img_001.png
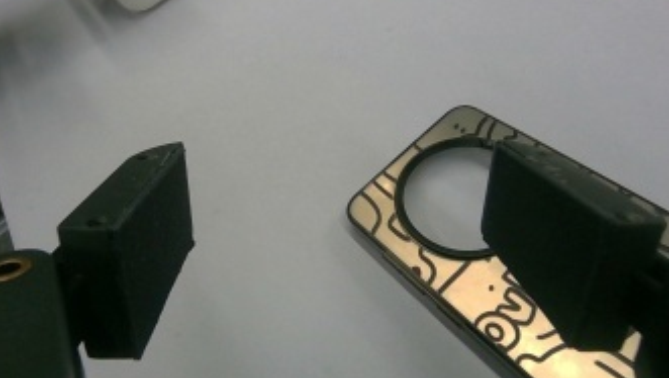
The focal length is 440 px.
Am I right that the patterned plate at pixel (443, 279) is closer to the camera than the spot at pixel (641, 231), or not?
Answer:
No
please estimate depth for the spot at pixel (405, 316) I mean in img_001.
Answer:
17.1 centimeters
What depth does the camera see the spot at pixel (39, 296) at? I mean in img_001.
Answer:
6.0 centimeters
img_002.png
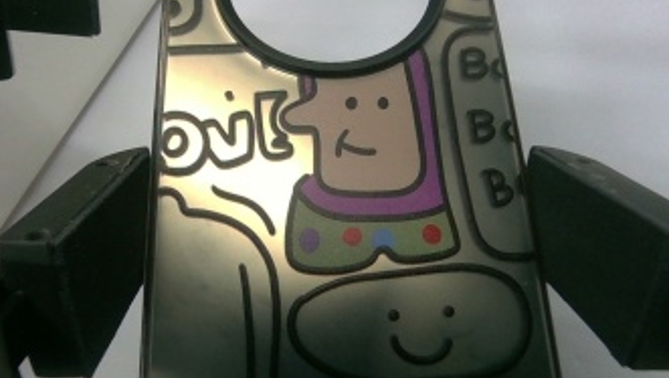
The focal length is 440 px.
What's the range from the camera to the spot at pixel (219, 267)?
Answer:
7.8 centimeters
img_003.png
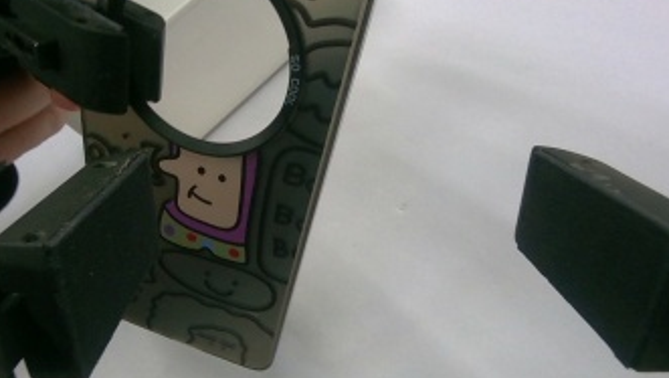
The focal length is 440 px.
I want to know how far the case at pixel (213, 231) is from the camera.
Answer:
13.9 centimeters
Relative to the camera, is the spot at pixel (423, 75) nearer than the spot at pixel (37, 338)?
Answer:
No
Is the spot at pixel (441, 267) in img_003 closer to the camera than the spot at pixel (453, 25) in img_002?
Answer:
No
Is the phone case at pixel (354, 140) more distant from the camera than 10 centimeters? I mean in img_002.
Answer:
No
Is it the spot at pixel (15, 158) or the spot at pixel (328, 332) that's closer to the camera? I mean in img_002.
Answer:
The spot at pixel (328, 332)
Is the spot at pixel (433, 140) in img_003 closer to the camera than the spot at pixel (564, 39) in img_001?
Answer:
No
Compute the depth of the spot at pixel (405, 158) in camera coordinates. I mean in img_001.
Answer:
19.7 centimeters
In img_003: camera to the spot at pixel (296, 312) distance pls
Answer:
23.1 centimeters
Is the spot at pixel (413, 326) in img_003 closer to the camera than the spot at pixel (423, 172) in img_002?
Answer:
No
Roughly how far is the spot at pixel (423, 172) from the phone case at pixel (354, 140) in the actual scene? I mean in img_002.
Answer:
1.4 centimeters
